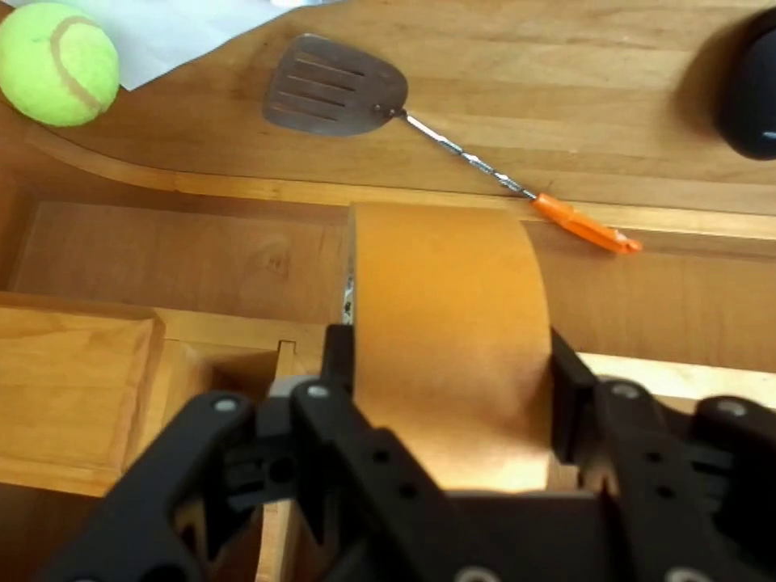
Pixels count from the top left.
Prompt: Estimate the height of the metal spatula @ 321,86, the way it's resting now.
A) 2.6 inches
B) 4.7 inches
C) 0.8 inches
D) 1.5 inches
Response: C) 0.8 inches

